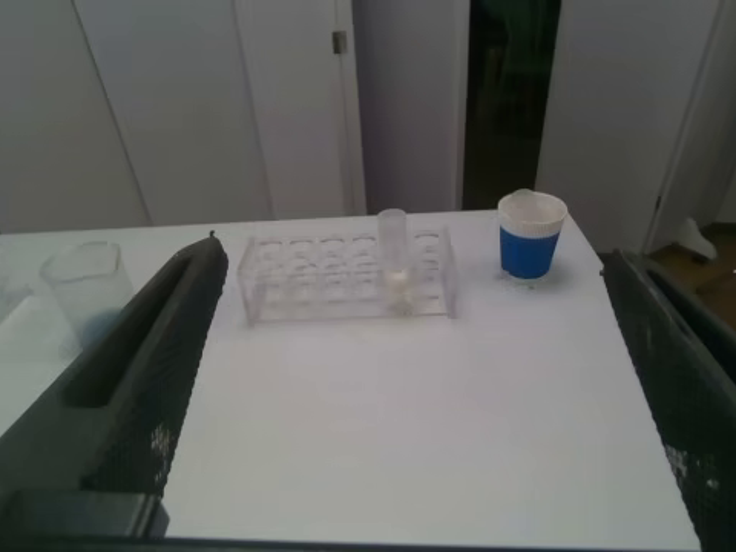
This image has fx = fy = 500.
Input: Report the longest visible dimension of the cup at (532,212).
Output: Estimated 10.4 cm.
Input: What's the camera depth reading for the cup at (532,212)?
Output: The cup at (532,212) sits about 56.9 cm away.
Input: How broad is the cup at (532,212)?
Output: Something like 6.3 cm.
